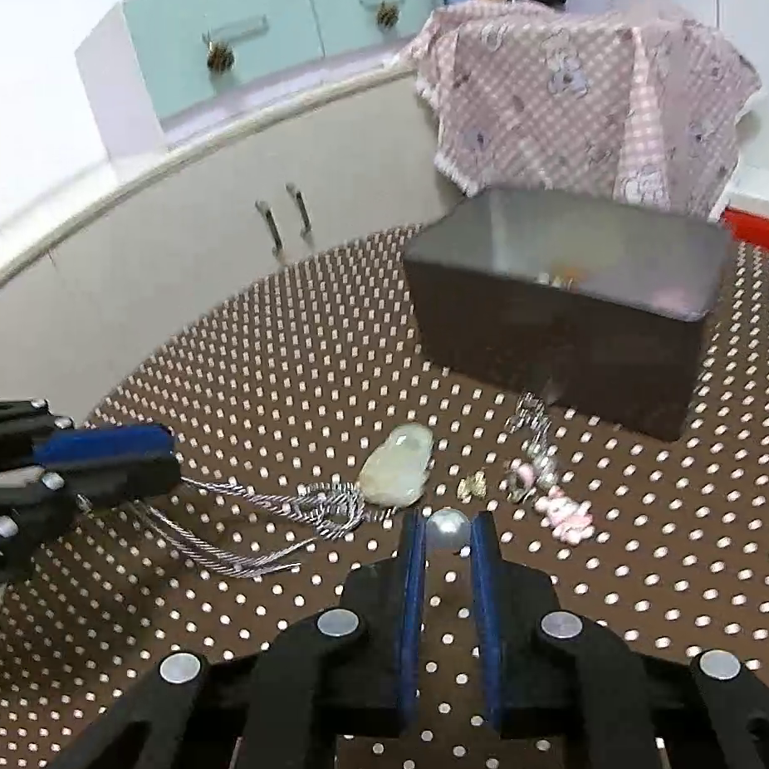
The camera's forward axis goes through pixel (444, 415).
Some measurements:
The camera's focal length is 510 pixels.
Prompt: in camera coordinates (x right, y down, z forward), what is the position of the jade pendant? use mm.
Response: (-20, 29, 220)

